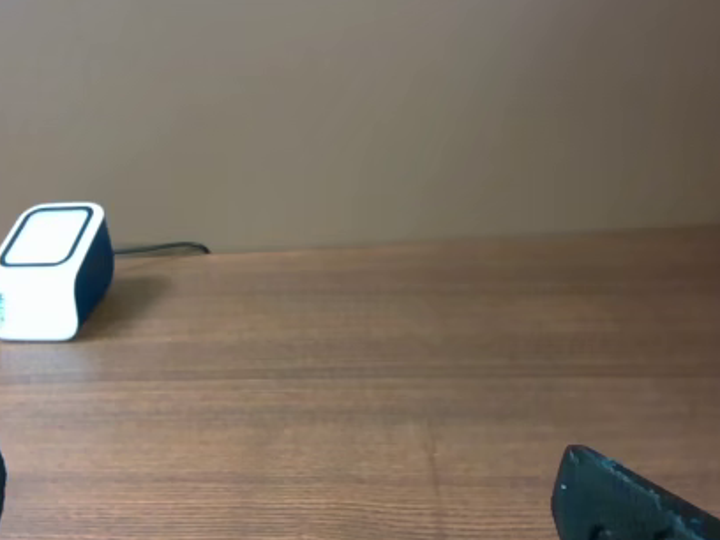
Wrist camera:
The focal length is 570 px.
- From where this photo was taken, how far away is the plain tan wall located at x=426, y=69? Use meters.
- Roughly 0.563 m from the viewpoint.
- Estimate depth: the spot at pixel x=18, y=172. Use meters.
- The spot at pixel x=18, y=172 sits about 0.576 m away.
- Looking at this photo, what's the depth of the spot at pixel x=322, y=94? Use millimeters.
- About 565 mm from the camera.
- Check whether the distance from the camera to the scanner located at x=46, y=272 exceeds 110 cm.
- no
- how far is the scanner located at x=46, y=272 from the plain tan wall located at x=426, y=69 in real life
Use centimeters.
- The distance is about 39.8 cm.
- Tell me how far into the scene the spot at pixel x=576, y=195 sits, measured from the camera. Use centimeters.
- Roughly 63.6 cm from the viewpoint.
